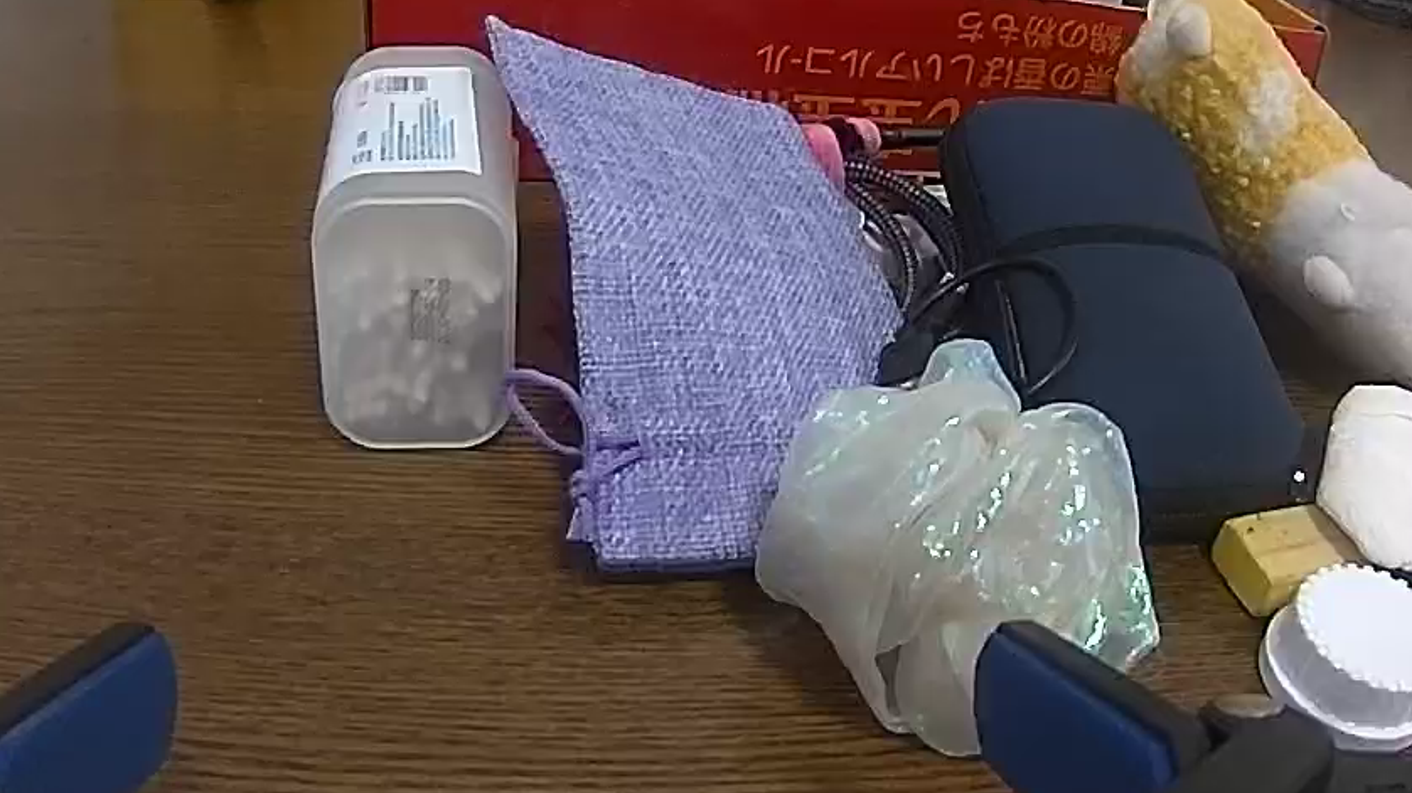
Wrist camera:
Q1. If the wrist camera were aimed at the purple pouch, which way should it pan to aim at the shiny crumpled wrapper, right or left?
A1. right

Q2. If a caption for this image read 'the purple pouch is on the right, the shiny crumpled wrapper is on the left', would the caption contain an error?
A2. yes

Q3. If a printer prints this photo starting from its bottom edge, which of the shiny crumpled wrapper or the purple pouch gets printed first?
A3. the shiny crumpled wrapper

